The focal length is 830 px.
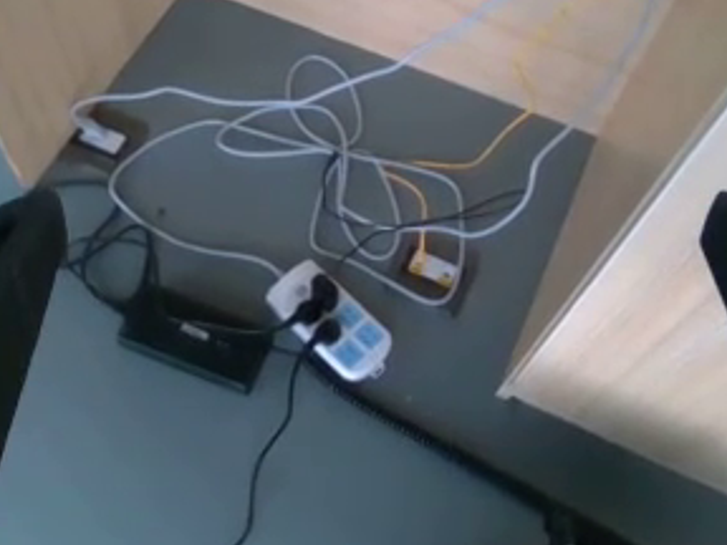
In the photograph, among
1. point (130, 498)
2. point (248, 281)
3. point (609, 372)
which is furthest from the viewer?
point (248, 281)

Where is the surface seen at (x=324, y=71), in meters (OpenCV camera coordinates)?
(-0.055, -0.293, 1.239)

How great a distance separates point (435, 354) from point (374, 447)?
0.467 feet

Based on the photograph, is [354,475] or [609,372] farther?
[354,475]

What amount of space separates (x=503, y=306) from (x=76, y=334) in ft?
1.796

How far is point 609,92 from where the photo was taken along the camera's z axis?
115.2 centimetres

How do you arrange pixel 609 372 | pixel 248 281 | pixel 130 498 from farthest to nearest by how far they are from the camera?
pixel 248 281
pixel 130 498
pixel 609 372

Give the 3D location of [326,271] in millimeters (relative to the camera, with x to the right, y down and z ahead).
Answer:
(-46, -1, 1117)

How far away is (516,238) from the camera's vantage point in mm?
1164

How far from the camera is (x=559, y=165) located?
121.6 cm

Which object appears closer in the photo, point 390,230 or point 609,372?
point 609,372

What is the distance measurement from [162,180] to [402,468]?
49.5 centimetres

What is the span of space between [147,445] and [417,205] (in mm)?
469

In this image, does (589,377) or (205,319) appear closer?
(589,377)

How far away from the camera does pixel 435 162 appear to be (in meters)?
1.194

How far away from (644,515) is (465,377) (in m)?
0.264

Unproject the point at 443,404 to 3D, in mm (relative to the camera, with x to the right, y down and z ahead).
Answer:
(100, 165, 1067)

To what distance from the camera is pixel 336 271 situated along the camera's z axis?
3.667 feet

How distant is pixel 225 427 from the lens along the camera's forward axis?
3.386ft

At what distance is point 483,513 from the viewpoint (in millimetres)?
1026

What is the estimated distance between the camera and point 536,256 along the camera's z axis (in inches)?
45.51

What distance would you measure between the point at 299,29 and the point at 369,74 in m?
0.132

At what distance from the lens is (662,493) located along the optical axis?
3.437ft
